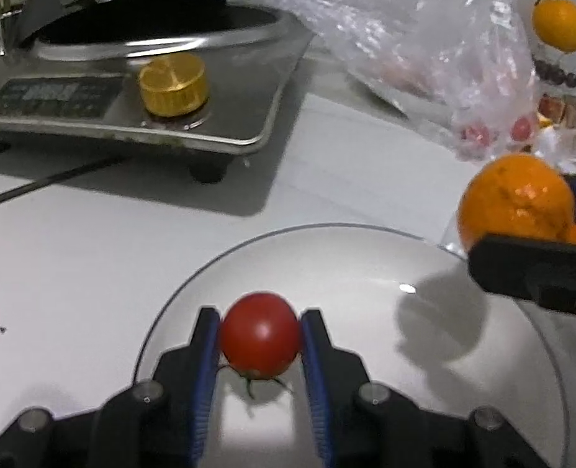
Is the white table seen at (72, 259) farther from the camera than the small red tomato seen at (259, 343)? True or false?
true
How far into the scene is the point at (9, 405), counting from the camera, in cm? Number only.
12.7
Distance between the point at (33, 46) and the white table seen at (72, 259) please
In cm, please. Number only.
24.9
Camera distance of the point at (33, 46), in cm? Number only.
28.1
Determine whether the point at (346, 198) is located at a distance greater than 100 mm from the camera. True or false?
true
